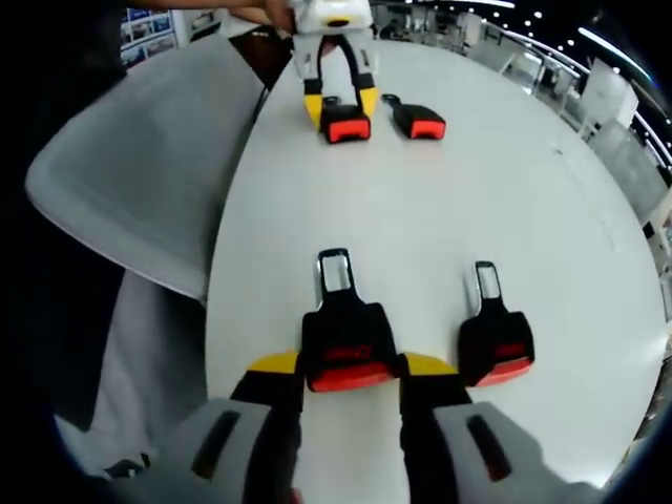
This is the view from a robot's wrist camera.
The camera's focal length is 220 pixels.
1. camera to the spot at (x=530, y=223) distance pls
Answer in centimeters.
17.0 centimeters
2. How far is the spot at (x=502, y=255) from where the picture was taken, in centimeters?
15.4 centimeters
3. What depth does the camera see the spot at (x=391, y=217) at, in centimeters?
17.3 centimeters
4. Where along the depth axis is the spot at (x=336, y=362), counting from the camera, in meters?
0.106 meters
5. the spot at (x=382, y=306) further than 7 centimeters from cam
yes
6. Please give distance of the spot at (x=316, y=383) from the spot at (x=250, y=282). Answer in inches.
3.3 inches
